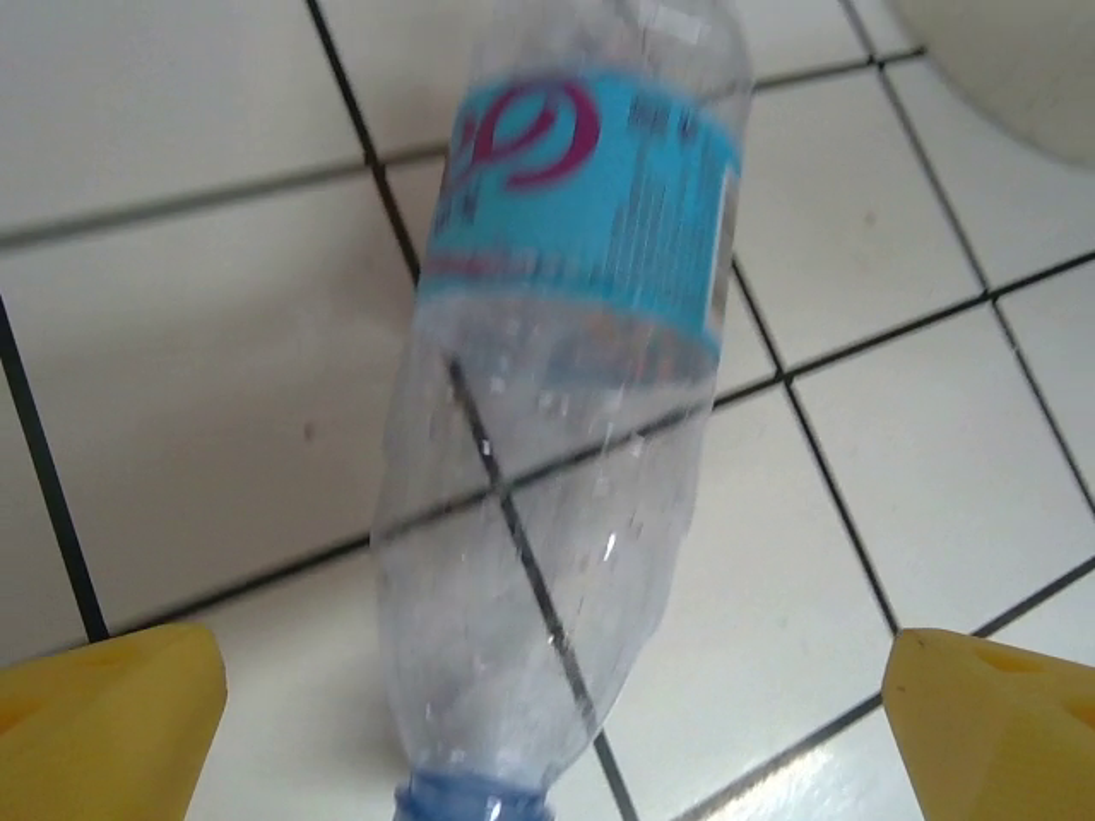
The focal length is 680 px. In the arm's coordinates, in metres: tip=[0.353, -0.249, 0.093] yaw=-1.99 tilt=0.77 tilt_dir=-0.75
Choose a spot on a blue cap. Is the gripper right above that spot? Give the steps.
Blue cap: pixel (435, 796)
Where the gripper would land: (454, 628)
Gap right in the picture ≈ -0.008 m
Gap up in the picture ≈ -0.029 m
Picture right, in the arm's axes = (cos(yaw), sin(yaw)) = (cos(-1.99), sin(-1.99)) = (-0.407, -0.913)
Picture up, in the arm's axes = (-sin(yaw), cos(yaw)) = (0.913, -0.407)
Move = gap right × picture right + gap up × picture up = -0.008 × (-0.407, -0.913) + (-0.029) × (0.913, -0.407) = (-0.023, 0.019) m
Goal = tip + move = (0.353, -0.249) + (-0.023, 0.019) = (0.330, -0.230) m
Length of the move = √((-0.023)² + 0.019²) = 0.030 m
Lined up (within 0.02 m)? 0.030 ≥ 0.02, so no
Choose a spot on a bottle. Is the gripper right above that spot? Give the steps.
Bottle: pixel (568, 329)
Where the gripper would land: (454, 628)
Gap right in the picture ≈ 0.009 m
Gap up in the picture ≈ 0.058 m
Picture right, in the arm's axes = (cos(yaw), sin(yaw)) = (cos(-1.99), sin(-1.99)) = (-0.407, -0.913)
Picture up, in the arm's axes = (-sin(yaw), cos(yaw)) = (0.913, -0.407)
Move = gap right × picture right + gap up × picture up = 0.009 × (-0.407, -0.913) + 0.058 × (0.913, -0.407) = (0.049, -0.032) m
Goal = tip + move = (0.353, -0.249) + (0.049, -0.032) = (0.402, -0.281) m
Length of the move = √(0.049² + (-0.032)²) = 0.059 m
Lined up (within 0.02 m)? 0.059 ≥ 0.02, so no
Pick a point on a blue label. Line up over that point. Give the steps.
Blue label: pixel (584, 192)
Where the gripper would land: (454, 628)
Gap right in the picture ≈ 0.010 m
Gap up in the picture ≈ 0.082 m
Picture right, in the arm's axes = (cos(yaw), sin(yaw)) = (cos(-1.99), sin(-1.99)) = (-0.407, -0.913)
Picture up, in the arm's axes = (-sin(yaw), cos(yaw)) = (0.913, -0.407)
Move = gap right × picture right + gap up × picture up = 0.010 × (-0.407, -0.913) + 0.082 × (0.913, -0.407) = (0.071, -0.043) m
Goal = tip + move = (0.353, -0.249) + (0.071, -0.043) = (0.424, -0.292) m
Length of the move = √(0.071² + (-0.043)²) = 0.083 m
Lined up already (within 0.02 m)? 0.083 ≥ 0.02, so no
